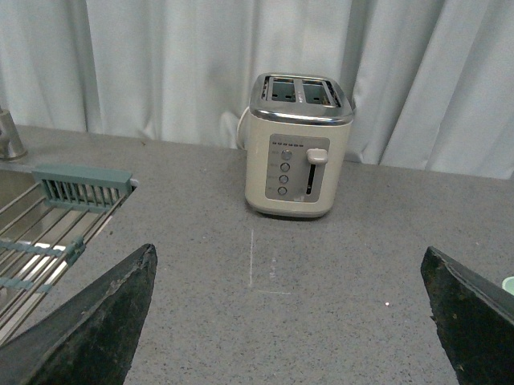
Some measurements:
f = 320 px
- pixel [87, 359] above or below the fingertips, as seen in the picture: below
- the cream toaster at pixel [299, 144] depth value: 449 mm
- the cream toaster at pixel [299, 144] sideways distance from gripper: right by 51 mm
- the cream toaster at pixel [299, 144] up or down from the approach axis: down
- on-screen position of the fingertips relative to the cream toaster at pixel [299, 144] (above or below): below
